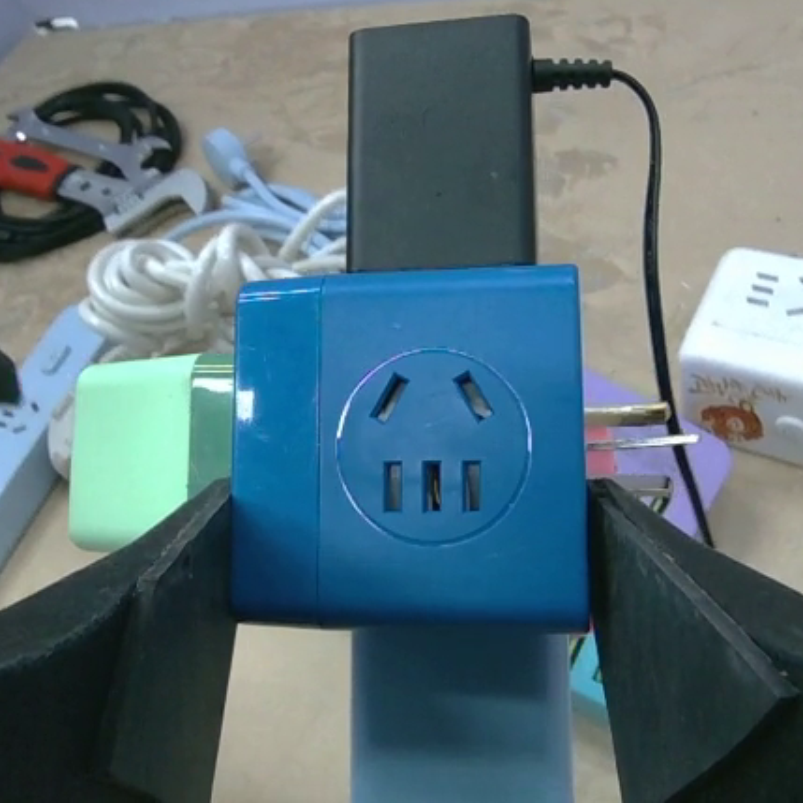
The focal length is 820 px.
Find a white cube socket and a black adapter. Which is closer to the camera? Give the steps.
White cube socket: at (772, 343), depth ≈ 28.5 cm
Black adapter: at (442, 203), depth ≈ 14.5 cm
Comparison: 14.5 < 28.5
Answer: black adapter
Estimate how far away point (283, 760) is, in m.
0.30
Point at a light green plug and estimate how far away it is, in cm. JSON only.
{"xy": [156, 410], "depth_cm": 16.4}
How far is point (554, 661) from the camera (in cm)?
13.9
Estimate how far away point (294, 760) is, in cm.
29.8
